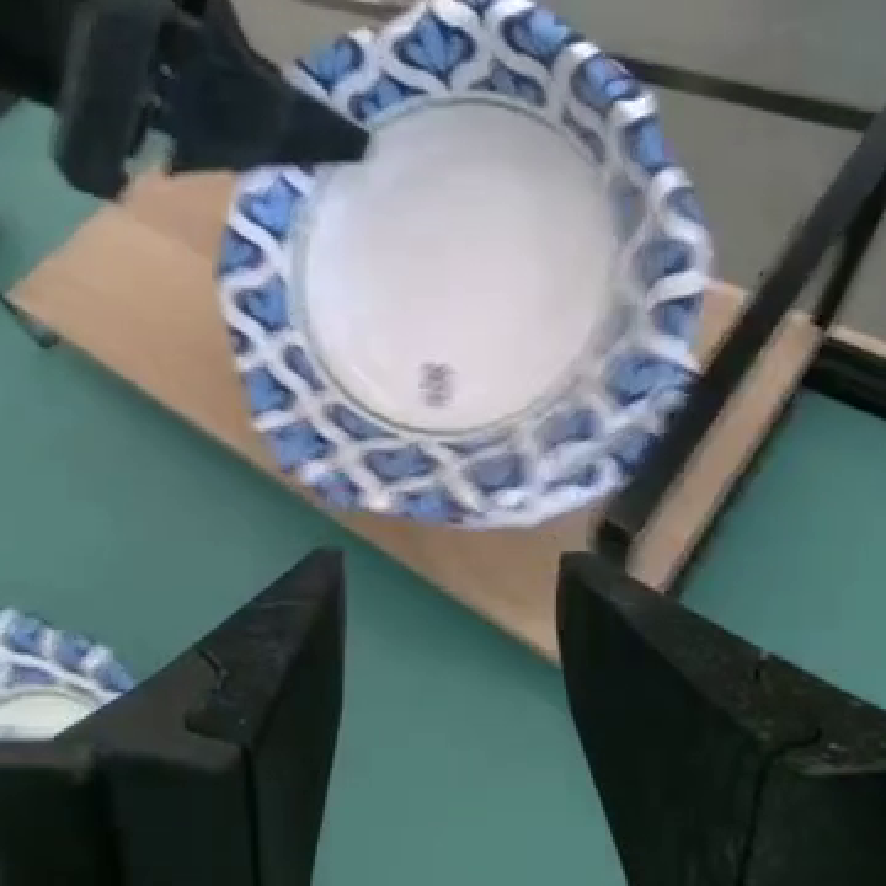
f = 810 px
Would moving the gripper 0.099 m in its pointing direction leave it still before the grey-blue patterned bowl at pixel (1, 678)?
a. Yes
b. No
a. Yes

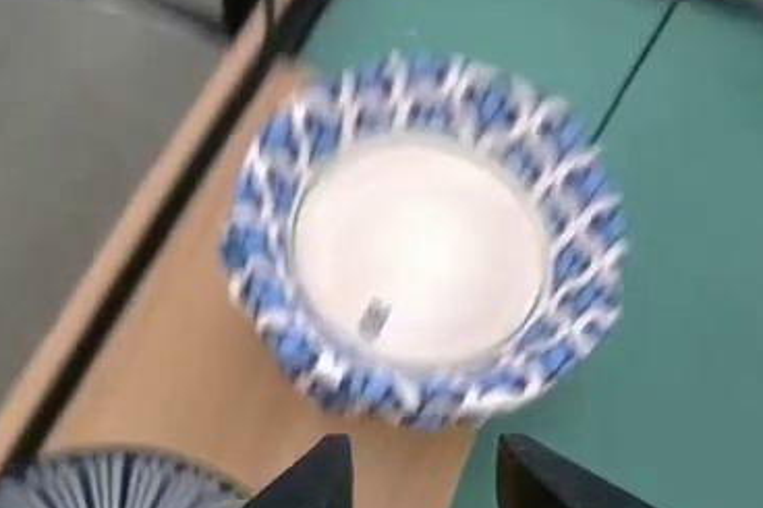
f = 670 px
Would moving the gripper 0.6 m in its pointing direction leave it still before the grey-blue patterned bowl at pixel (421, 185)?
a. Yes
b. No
b. No

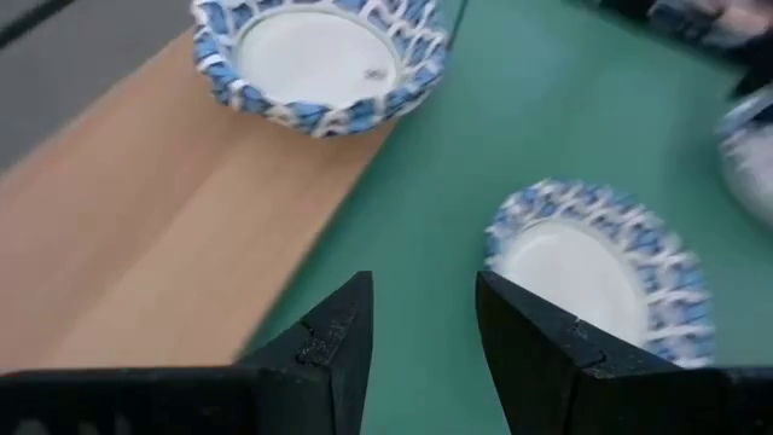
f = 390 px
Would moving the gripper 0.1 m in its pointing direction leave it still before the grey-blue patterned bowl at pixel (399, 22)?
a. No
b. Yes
b. Yes

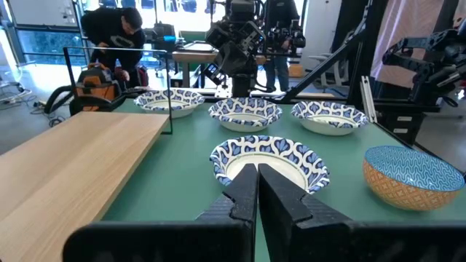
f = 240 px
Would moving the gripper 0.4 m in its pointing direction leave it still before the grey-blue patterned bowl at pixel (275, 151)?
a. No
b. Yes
a. No

